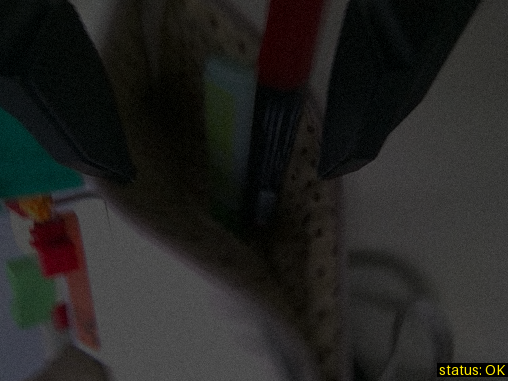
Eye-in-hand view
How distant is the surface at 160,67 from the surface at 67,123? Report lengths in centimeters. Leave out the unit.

8.2

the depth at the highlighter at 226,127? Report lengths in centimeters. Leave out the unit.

12.9

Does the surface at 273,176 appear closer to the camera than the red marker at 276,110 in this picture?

no

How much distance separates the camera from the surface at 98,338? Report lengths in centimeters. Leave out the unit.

35.3

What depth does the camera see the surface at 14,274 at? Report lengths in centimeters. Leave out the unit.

46.6

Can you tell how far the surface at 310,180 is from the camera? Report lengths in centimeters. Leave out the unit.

13.4

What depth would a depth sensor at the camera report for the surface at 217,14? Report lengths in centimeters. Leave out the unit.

11.9

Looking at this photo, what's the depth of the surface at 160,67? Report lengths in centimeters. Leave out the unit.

13.7

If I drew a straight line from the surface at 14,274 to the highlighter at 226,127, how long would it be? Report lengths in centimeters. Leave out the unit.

51.1

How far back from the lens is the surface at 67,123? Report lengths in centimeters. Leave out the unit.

6.6

